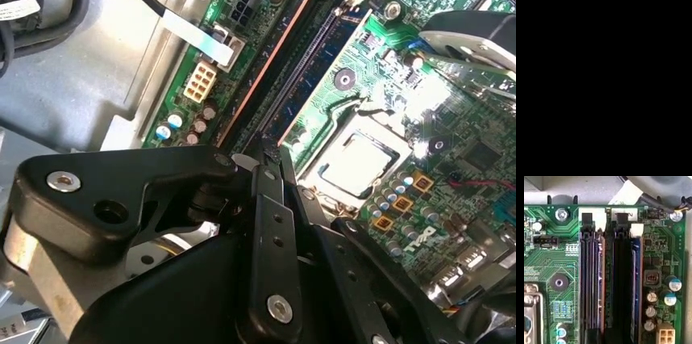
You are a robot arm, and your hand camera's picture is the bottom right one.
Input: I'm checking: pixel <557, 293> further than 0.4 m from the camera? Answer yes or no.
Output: No.
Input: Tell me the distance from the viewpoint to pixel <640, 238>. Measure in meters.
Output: 0.174 m.
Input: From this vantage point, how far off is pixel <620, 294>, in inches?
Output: 7.0 in.
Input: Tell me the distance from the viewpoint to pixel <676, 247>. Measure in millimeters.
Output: 199 mm.
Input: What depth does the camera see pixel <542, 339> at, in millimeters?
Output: 195 mm.
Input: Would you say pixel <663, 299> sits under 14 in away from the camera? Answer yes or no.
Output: Yes.
